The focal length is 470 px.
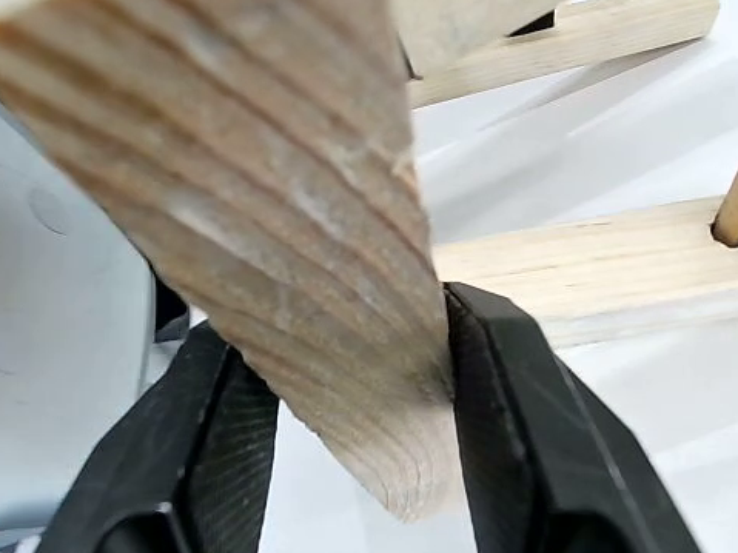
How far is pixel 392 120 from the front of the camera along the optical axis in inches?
2.12

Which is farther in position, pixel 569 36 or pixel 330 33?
pixel 569 36

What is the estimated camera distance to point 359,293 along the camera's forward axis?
0.061 m

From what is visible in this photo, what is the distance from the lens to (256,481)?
0.073 m

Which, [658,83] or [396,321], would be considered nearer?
[396,321]

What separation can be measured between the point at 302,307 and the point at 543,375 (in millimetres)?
33

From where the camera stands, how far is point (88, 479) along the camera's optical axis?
0.192 feet

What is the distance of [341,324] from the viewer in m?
0.063

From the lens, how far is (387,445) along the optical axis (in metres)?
0.088

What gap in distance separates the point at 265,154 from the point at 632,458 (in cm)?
5.9

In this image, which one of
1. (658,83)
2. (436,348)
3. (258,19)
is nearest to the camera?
(258,19)

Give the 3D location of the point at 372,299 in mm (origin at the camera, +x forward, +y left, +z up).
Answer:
(62, 0, -3)

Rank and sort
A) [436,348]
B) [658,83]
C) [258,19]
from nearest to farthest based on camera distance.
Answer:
[258,19]
[436,348]
[658,83]

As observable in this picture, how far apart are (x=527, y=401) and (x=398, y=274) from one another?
0.075ft

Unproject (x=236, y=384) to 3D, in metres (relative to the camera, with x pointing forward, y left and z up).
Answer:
(0.065, 0.018, -0.015)

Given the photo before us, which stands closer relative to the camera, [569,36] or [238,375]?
[238,375]

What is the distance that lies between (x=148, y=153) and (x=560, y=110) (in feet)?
0.819

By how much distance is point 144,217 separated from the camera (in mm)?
54

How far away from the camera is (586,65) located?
26.2 cm

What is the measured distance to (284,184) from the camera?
0.054m

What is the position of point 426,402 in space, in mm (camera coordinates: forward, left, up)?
(80, -10, -22)
